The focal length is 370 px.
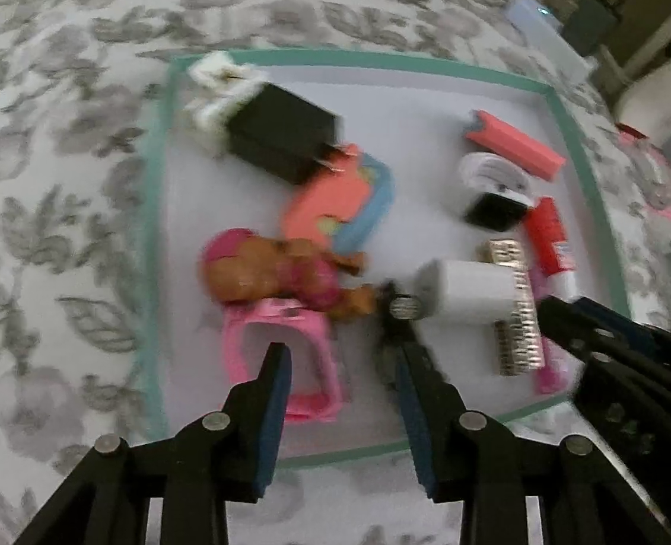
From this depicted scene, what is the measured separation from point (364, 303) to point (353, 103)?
145mm

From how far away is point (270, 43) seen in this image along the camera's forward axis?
0.23 m

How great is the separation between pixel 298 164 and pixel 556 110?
0.23 m

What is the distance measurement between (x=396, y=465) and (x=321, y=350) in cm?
8.6

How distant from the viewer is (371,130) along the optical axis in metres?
0.23

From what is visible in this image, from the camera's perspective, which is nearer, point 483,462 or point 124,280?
point 483,462

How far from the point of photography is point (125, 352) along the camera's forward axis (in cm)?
17.3

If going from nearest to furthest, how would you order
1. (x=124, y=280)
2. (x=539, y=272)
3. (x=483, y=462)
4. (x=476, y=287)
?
(x=483, y=462) < (x=476, y=287) < (x=124, y=280) < (x=539, y=272)

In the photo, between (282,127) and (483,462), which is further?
(282,127)

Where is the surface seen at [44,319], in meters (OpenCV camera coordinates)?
(-0.174, 0.030, 0.167)

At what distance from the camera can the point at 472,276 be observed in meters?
0.16

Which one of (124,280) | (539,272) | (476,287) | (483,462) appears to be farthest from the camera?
(539,272)

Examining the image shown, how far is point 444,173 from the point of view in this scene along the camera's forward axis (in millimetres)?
226

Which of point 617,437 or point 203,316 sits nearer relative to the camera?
point 617,437

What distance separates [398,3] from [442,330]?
0.978 feet

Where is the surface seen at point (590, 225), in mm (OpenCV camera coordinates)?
(194, -34, 228)

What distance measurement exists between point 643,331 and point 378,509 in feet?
0.53

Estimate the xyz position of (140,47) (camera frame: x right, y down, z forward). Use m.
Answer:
(-0.158, -0.179, 0.221)

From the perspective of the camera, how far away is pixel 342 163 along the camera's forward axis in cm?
18.9

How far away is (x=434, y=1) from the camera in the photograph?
28.6 centimetres

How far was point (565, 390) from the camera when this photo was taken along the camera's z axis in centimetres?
20.0

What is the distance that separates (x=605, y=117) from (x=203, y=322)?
0.42 meters

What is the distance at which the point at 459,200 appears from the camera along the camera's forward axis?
206 millimetres
